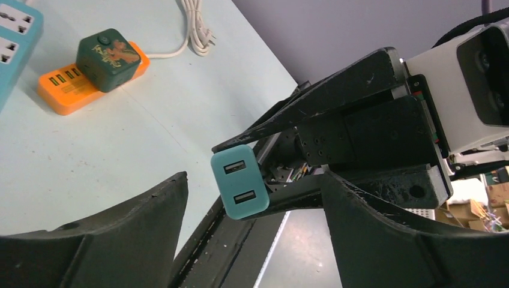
Edge to edge, the plug spans 26 mm.
The estimated depth of the dark green cube from the camera is 331 mm.
At full length, the plug measures close to 41 mm.
The orange strip sits 340 mm from the camera.
Seen from the camera, the plug lies at a depth of 149 mm.
